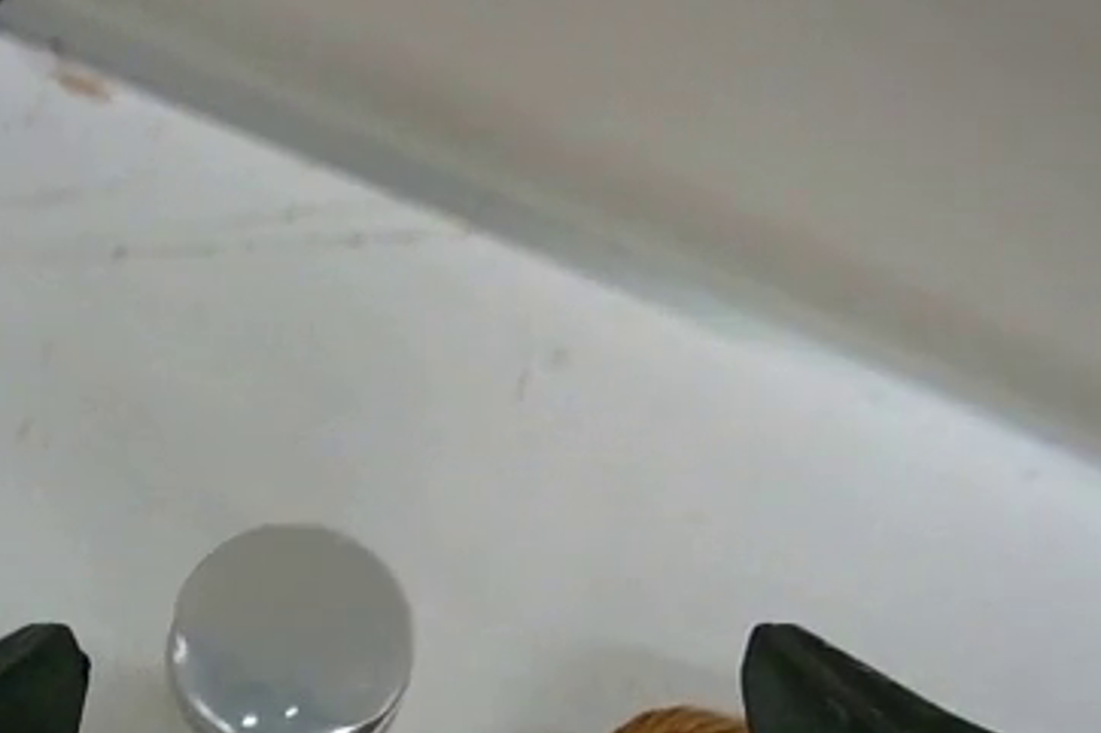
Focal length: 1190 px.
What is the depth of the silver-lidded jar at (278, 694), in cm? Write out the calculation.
True size ≈ 5.3 cm
Edges: (171, 694), (402, 694)
Apparent size = 402 − 171 = 231 px
Distance from the camera = focal length × true size / apparent size = 1190 × 5.3 / 231 = 27.3 cm
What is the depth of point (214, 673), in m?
0.271
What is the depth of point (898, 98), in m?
0.436
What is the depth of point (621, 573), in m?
0.464
